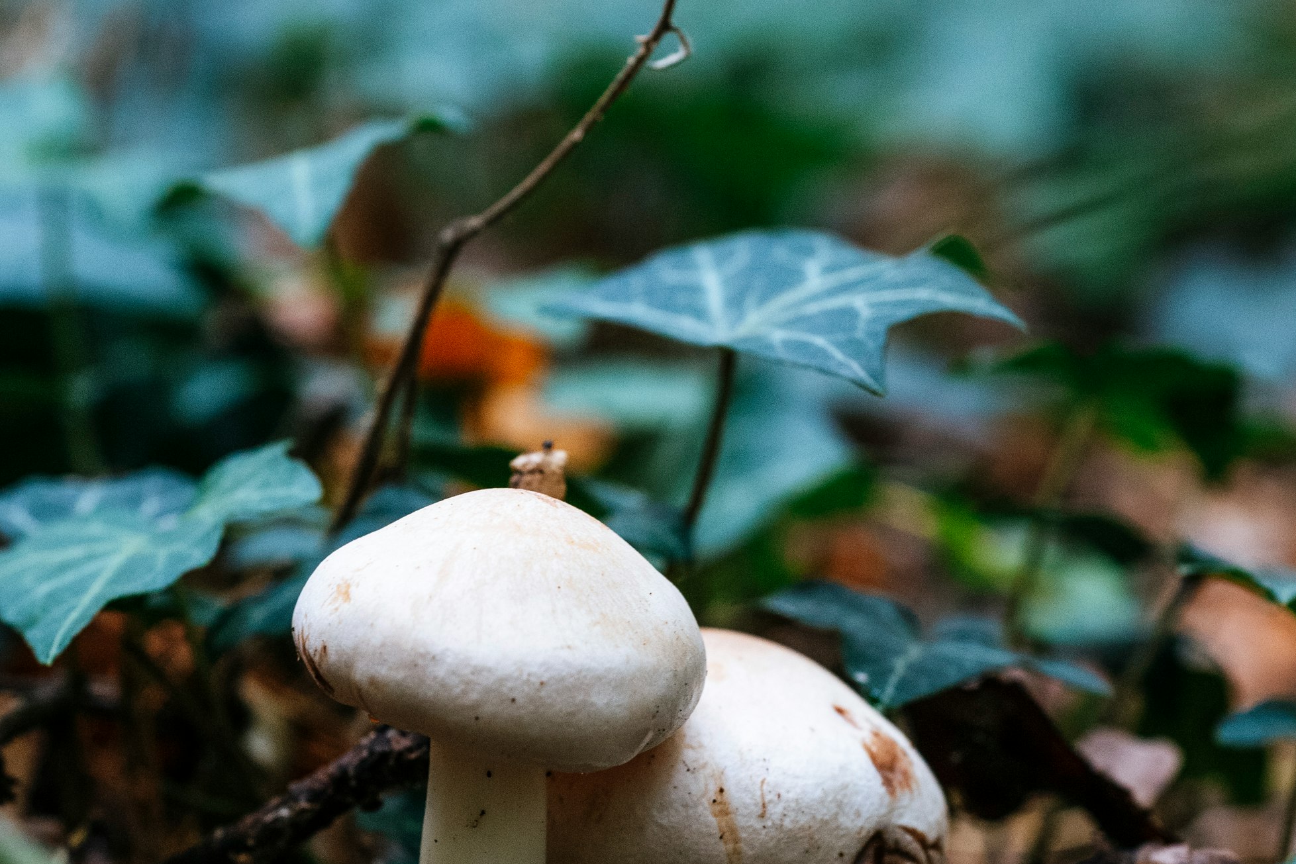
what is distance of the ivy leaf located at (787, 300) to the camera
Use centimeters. The ivy leaf located at (787, 300) sits about 24.1 centimeters away.
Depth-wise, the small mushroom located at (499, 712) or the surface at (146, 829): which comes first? That's the small mushroom located at (499, 712).
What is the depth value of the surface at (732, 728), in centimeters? 19.7 centimeters from the camera.
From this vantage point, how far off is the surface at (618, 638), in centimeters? I'd say 17.6 centimeters.
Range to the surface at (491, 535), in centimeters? Depth: 18.0 centimeters.
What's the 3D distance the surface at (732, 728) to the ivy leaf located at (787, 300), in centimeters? It comes to 7.4 centimeters.
